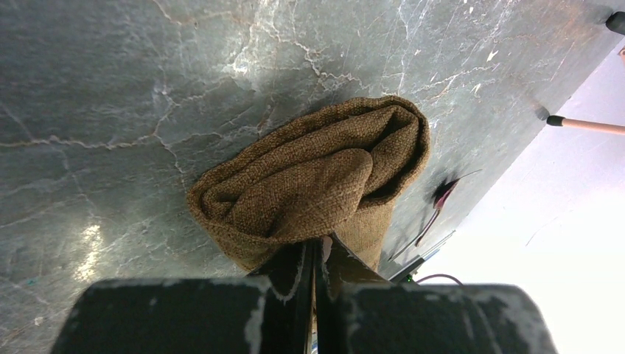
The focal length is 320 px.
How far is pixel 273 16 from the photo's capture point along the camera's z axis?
0.254ft

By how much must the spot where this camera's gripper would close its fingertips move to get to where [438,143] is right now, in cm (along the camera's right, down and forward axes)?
(9.1, -4.4, 8.5)

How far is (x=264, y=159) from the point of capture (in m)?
0.10

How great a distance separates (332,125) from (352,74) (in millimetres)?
19

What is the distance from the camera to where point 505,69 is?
0.751ft

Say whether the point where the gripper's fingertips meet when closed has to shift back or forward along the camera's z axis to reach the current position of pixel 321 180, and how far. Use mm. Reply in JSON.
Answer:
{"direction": "back", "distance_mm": 48}

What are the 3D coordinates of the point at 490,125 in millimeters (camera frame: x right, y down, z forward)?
(172, -52, 314)

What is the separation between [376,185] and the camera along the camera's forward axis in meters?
0.11

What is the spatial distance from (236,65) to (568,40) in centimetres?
35.4

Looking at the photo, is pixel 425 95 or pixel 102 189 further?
pixel 425 95

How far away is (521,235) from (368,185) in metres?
0.79

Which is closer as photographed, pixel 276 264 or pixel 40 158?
pixel 40 158

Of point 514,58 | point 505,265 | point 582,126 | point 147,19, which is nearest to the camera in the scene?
point 147,19

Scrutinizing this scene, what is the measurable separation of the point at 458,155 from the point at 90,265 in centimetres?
29.7

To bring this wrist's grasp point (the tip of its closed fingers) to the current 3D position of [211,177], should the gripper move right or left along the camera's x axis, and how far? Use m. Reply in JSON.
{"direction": "left", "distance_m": 0.030}

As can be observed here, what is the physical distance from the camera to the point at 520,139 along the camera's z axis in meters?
0.53

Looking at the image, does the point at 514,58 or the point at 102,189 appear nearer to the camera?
the point at 102,189

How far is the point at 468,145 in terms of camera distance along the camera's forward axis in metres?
0.30

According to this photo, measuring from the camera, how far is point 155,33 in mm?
62

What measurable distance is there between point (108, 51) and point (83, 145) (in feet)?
0.07

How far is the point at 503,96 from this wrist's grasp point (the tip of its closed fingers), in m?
0.22

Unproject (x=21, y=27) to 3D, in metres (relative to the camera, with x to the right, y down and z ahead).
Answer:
(-0.046, -0.023, 0.049)

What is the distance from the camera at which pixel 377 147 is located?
0.376 feet

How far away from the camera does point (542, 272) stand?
0.72 metres

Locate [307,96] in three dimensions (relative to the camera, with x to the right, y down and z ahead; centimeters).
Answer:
(-0.3, -2.7, 10.4)

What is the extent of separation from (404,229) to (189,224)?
0.29 metres

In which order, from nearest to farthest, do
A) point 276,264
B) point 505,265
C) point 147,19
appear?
point 147,19
point 276,264
point 505,265
